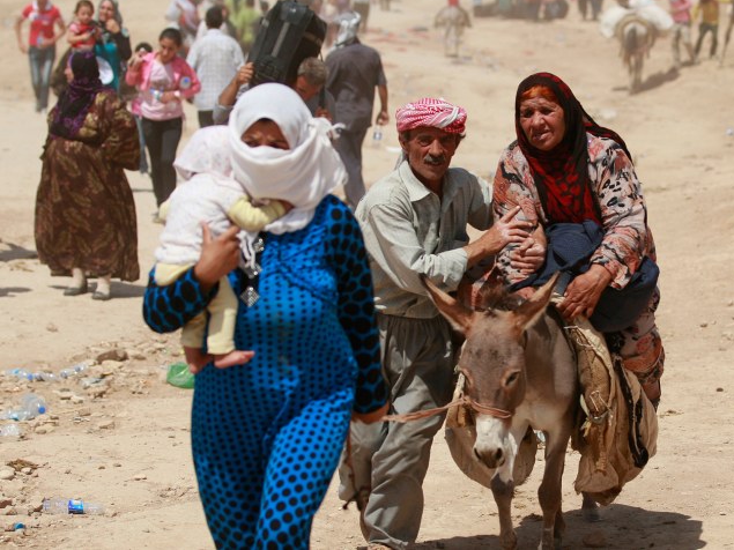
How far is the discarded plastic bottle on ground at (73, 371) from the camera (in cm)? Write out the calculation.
Opposite edges: (59, 375), (91, 364)
Actual span ≈ 21.5 cm
Apparent span = sqrt((91 - 59)^2 + (375 - 364)^2) = 34 px
Focal length ≈ 2770 px
Depth = focal length * actual span / apparent span = 2770 * 21.5 / 34 = 1751.6 cm
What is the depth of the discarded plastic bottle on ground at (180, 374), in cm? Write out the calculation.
Opposite edges: (165, 376), (194, 376)
Actual span ≈ 17.6 cm
Apparent span = 194 - 165 = 29 px
Depth = focal length * actual span / apparent span = 2770 * 17.6 / 29 = 1681.1 cm
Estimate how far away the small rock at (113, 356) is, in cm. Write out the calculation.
Opposite edges: (95, 357), (128, 354)
Actual span ≈ 20.7 cm
Apparent span = sqrt((128 - 95)^2 + (357 - 354)^2) = 33 px
Depth = focal length * actual span / apparent span = 2770 * 20.7 / 33 = 1737.5 cm
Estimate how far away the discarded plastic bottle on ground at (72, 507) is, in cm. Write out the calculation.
Opposite edges: (42, 505), (102, 508)
Actual span ≈ 26.7 cm
Apparent span = sqrt((102 - 42)^2 + (508 - 505)^2) = 60 px
Depth = focal length * actual span / apparent span = 2770 * 26.7 / 60 = 1232.7 cm
